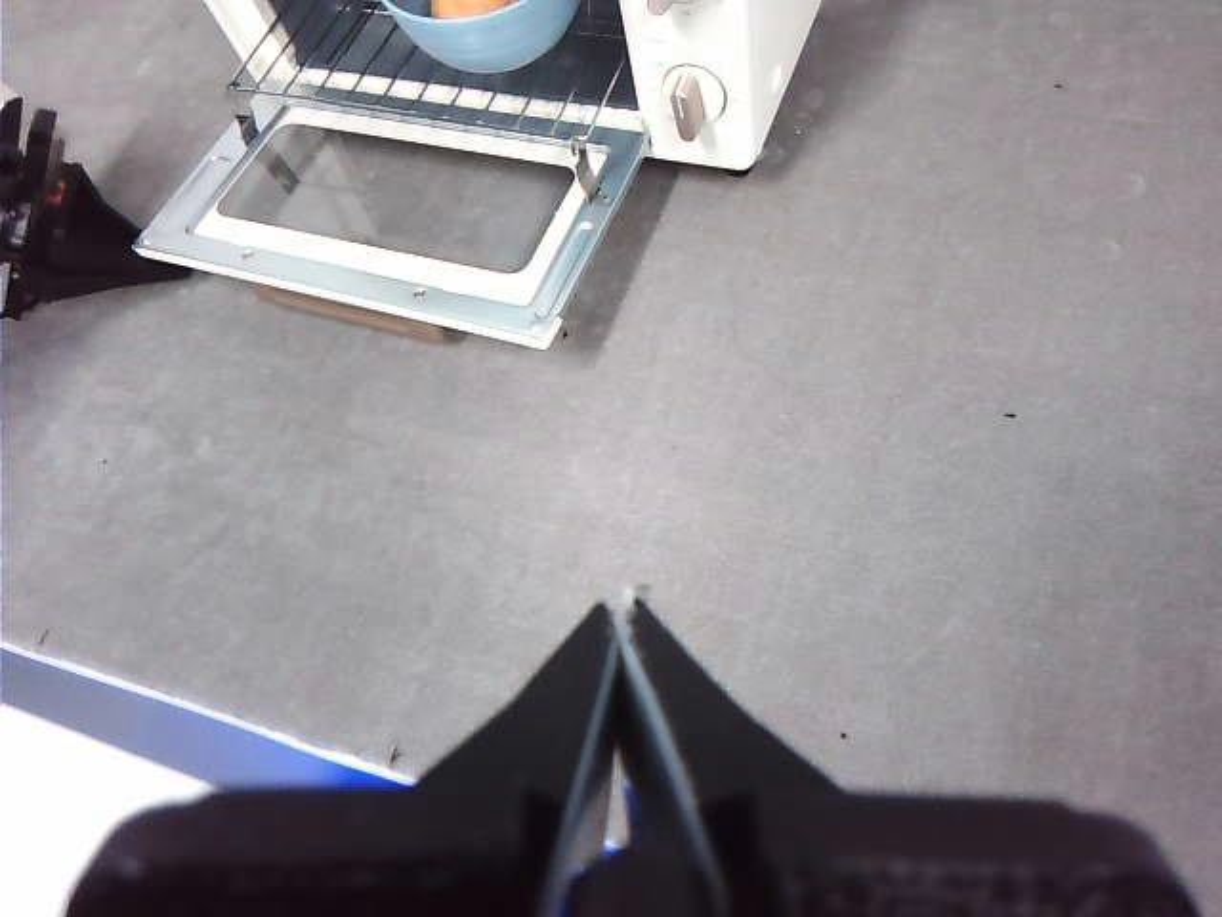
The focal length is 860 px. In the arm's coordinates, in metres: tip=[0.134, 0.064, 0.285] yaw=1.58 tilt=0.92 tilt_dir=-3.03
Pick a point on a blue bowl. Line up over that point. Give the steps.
Blue bowl: at (510, 37)
Spot straight below the gripper: (703, 849)
Offset right in the picture ≈ -0.081 m
Offset up in the picture ≈ 0.378 m
Picture right, in the arm's axes = (cos(yaw), sin(yaw)) = (cos(1.58), sin(1.58)) = (-0.009, 1.000)
Picture up, in the arm's axes = (-sin(yaw), cos(yaw)) = (-1.000, -0.009)
Move = offset right * picture right + offset up * picture up = -0.081 * (-0.009, 1.000) + 0.378 * (-1.000, -0.009) = (-0.377, -0.084) m
Goal = tip + move = (0.134, 0.064) + (-0.377, -0.084) = (-0.243, -0.020) m
Distance to move = sqrt((-0.377)^2 + (-0.084)^2) = 0.386 m
Lined up before the move (within 0.02 m)? 0.386 >= 0.02, so no
